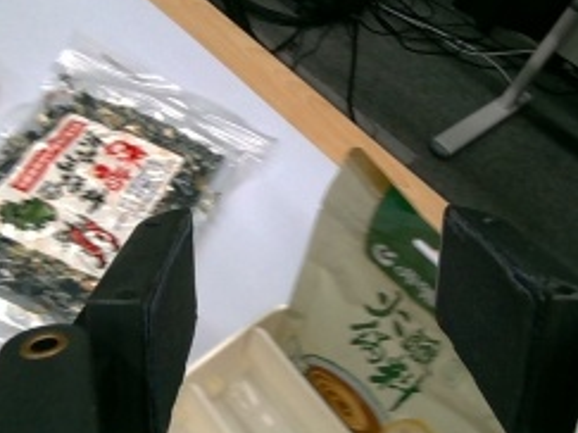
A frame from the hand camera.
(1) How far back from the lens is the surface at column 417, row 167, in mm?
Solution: 1468 mm.
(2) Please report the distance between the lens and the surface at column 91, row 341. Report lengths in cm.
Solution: 6.9 cm.
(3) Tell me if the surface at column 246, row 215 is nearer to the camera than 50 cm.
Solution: Yes.
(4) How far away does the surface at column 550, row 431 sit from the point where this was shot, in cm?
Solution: 7.6 cm.
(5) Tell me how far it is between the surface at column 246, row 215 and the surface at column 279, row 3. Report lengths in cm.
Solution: 154.6 cm.
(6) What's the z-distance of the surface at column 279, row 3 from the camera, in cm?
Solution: 176.3 cm.
